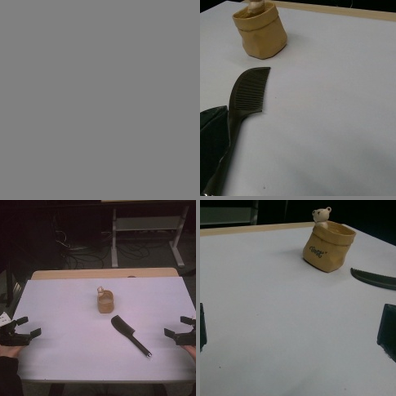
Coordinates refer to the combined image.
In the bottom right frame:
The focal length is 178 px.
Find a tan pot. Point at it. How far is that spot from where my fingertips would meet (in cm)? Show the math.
Where the fingertips would meet: pixel (290, 309), depth ~ 11.4 cm
Tan pot: pixel (328, 246), depth ~ 32.0 cm
Ahead = object depth - fingertip depth = 32.0 - 11.4 = 20.6 cm
Right of the fingertips ~ 8.6 cm
Down from the fingertips ~ -10.1 cm
Straight-line distance = sqrt(ahead**2 + right**2 + down**2) = sqrt(20.6**2 + 8.6**2 + (-10.1)**2) = 24.5 cm
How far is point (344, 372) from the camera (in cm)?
18.7
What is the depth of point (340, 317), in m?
0.255
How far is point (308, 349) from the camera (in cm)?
20.2
